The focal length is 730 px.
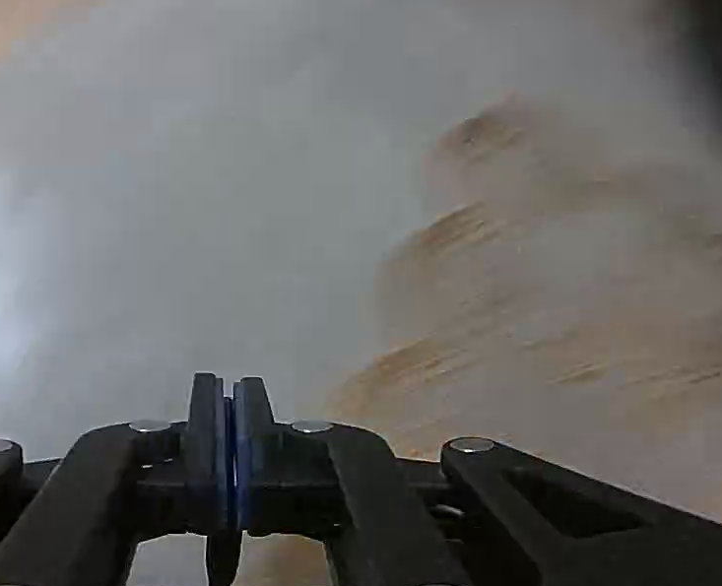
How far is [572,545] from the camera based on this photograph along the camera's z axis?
0.230 feet

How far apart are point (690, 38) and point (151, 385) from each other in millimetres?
297

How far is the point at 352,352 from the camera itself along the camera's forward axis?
0.677 feet

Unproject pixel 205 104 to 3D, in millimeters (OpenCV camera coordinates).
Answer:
(-52, -64, 241)

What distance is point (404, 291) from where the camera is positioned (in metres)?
0.220

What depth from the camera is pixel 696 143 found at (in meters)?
0.287

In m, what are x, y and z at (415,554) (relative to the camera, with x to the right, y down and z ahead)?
(0.006, 0.025, 0.068)

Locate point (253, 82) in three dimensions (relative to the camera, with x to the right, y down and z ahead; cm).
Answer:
(-3.7, -7.5, 25.2)

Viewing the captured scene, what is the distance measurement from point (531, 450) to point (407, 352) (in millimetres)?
46

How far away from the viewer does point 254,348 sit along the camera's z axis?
200 mm

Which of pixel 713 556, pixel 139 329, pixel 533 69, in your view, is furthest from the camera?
pixel 533 69

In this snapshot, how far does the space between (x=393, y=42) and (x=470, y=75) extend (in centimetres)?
3.3

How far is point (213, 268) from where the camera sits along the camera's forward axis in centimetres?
21.0

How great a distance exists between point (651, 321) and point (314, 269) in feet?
0.374

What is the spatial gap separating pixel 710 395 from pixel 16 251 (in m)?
0.223

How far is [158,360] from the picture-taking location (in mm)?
192

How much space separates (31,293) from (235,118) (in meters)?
0.092

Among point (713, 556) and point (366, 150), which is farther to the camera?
point (366, 150)

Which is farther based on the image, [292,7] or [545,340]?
[292,7]

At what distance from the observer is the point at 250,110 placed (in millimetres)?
245

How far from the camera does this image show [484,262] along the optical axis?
0.231 m

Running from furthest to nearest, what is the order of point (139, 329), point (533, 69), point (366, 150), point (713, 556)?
point (533, 69)
point (366, 150)
point (139, 329)
point (713, 556)

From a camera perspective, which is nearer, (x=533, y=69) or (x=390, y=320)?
(x=390, y=320)
